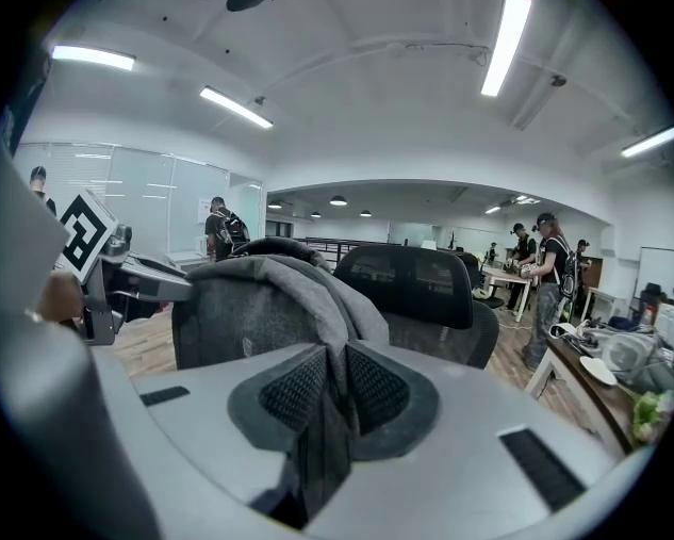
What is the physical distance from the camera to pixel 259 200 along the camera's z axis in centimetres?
375.2

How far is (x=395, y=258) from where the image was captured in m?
0.387

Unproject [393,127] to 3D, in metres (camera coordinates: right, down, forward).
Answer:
(1.024, -2.581, 2.235)

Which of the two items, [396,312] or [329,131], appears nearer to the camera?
[396,312]

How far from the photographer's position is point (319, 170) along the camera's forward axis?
10.139 ft

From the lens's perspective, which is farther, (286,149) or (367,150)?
(286,149)

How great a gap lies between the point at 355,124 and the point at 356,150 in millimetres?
578

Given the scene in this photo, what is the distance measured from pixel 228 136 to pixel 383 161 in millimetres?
3210

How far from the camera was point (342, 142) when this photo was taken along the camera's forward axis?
2.709m

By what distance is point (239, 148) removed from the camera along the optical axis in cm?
267.4

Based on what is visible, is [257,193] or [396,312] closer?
[396,312]

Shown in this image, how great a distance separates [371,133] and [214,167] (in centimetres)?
312.0

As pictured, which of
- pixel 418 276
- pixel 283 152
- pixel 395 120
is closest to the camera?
pixel 418 276

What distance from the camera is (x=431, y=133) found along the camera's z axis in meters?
2.017

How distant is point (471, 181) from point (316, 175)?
2.957 meters

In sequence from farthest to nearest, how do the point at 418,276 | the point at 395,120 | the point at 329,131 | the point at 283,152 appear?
the point at 283,152
the point at 329,131
the point at 395,120
the point at 418,276

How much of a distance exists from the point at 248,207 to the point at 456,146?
4.584 m

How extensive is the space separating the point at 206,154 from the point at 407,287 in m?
3.897

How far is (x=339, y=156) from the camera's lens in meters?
2.829

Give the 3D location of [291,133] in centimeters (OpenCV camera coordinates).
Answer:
(-110.5, -325.8, 307.1)

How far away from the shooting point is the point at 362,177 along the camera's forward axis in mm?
2755

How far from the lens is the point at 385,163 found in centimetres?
251.4

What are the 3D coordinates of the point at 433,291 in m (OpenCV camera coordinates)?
(0.217, 0.049, 0.328)
